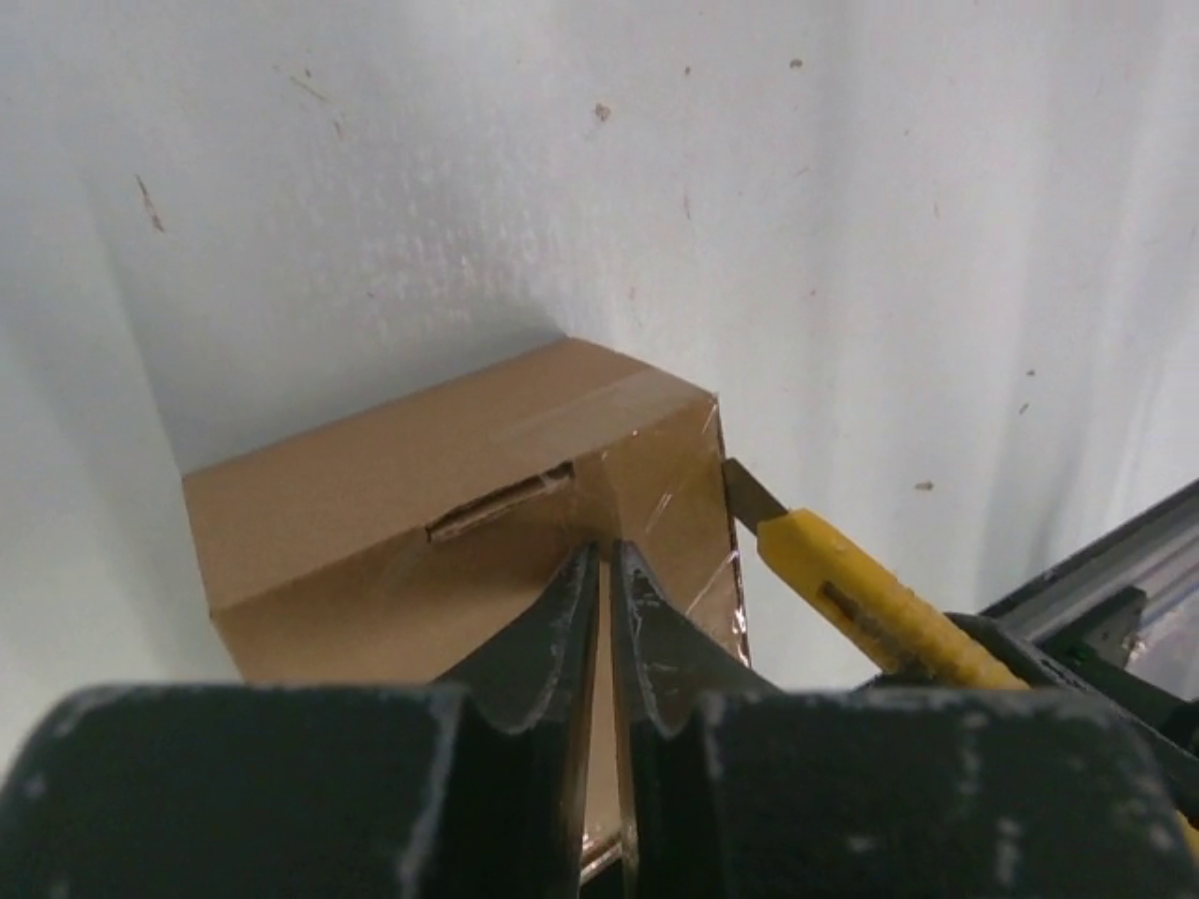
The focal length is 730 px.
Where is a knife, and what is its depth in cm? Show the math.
Pixel: (864, 604)
Opposite edges: (835, 626), (884, 566)
Apparent span = sqrt((884 - 835)^2 + (626 - 566)^2) = 77 px
Physical span: about 1.6 cm
Depth = focal length * physical span / apparent span = 730 * 1.6 / 77 = 15.2 cm
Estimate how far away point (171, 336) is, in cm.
14.9
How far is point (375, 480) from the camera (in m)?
0.142
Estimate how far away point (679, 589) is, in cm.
16.2
